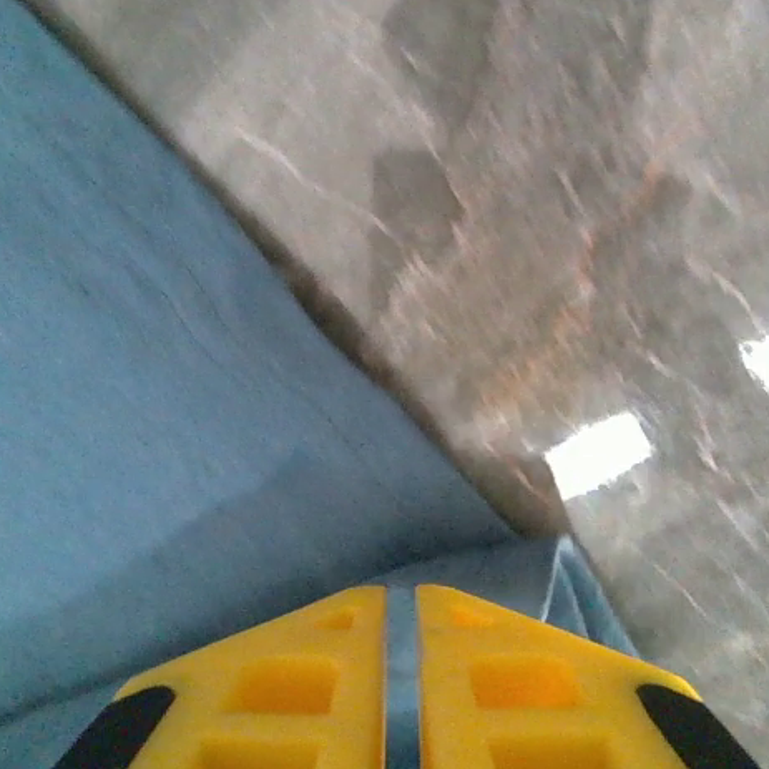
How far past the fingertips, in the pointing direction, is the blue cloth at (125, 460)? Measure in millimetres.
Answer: Roughly 37 millimetres.
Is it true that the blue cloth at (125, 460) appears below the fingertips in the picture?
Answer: No.
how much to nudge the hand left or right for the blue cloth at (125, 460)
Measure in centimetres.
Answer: 5.4 centimetres left.
